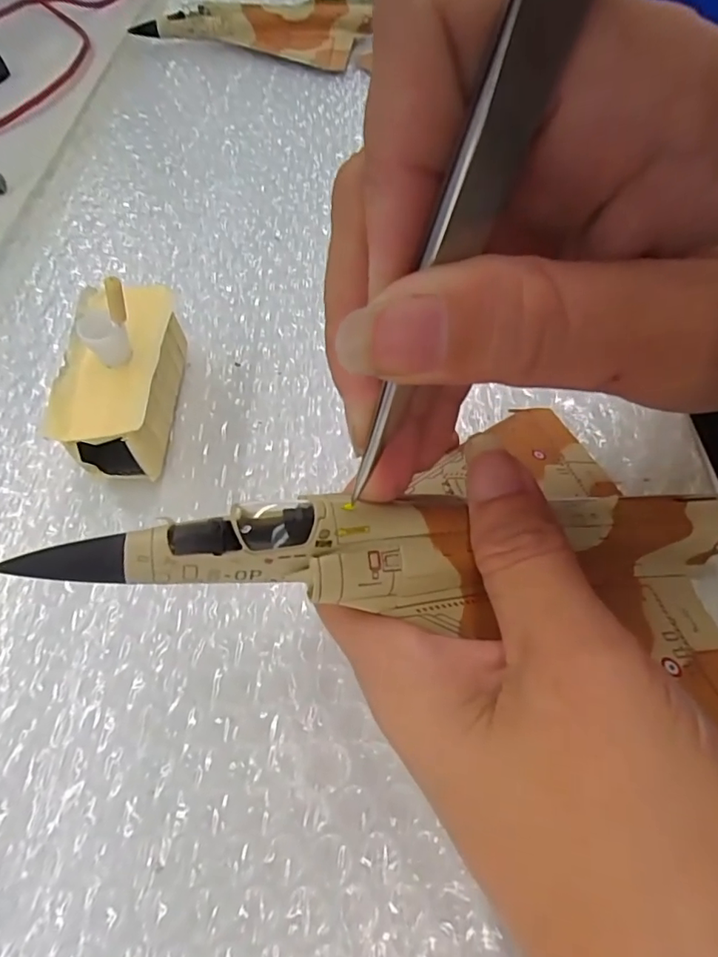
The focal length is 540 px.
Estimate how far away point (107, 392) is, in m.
0.17
